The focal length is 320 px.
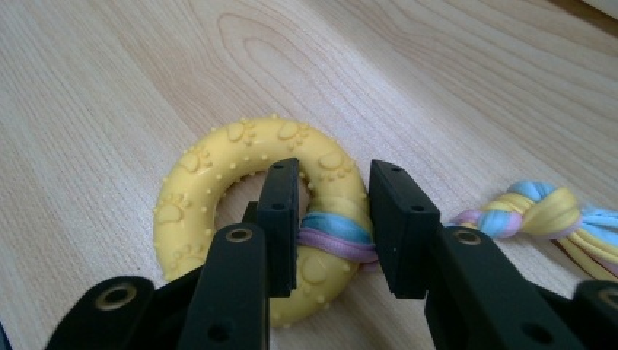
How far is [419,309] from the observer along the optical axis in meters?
0.10

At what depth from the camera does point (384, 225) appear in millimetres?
84

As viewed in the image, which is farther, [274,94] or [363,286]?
[274,94]

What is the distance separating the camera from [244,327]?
4.8cm

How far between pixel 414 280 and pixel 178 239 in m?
0.07

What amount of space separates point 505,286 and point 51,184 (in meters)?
0.16

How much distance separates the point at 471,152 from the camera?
0.12 meters

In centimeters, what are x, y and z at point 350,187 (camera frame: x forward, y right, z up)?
(9.5, 1.3, -0.4)

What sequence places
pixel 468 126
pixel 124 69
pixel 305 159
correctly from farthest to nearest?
pixel 124 69 → pixel 468 126 → pixel 305 159

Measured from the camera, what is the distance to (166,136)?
0.435ft

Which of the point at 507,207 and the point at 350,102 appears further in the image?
the point at 350,102

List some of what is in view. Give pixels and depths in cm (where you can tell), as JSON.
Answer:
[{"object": "yellow ring toy", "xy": [198, 203]}, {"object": "wooden counter", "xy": [110, 88], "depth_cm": 14.4}]

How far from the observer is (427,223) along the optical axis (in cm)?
7.1

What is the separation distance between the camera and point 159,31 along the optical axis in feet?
0.51

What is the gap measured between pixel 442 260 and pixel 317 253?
3.3 centimetres

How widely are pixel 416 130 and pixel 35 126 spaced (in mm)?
164

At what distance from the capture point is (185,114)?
0.14 m

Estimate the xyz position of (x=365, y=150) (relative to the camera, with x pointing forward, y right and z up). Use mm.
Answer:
(124, 22, 9)
